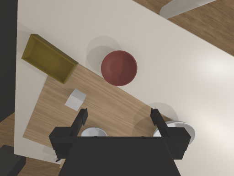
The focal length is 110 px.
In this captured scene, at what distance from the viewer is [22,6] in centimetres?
27.0

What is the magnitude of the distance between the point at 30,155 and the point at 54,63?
1.661ft

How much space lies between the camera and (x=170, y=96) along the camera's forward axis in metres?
0.384

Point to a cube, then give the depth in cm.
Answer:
(75, 100), 33.5 cm

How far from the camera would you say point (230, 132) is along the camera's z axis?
0.463 meters

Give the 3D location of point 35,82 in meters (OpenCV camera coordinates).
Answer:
(-0.277, -0.018, 0.358)

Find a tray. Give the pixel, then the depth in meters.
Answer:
(49, 58), 0.321 meters

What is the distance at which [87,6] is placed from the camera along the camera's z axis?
0.270 meters

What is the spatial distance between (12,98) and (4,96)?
0.204ft

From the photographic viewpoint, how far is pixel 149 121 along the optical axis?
432 millimetres

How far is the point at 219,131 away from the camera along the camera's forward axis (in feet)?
1.513

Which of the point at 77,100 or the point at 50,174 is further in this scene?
the point at 50,174

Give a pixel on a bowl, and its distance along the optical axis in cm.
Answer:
(119, 68), 33.5 cm

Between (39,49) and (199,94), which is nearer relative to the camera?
(39,49)

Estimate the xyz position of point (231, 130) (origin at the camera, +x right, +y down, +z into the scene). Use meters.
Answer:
(0.495, 0.186, 0.459)

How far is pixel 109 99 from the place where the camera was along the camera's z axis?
386 mm

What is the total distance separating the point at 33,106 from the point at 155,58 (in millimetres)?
468

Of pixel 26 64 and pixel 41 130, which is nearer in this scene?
pixel 26 64

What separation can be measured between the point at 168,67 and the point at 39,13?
0.393 m

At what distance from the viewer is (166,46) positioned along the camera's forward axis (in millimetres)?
312
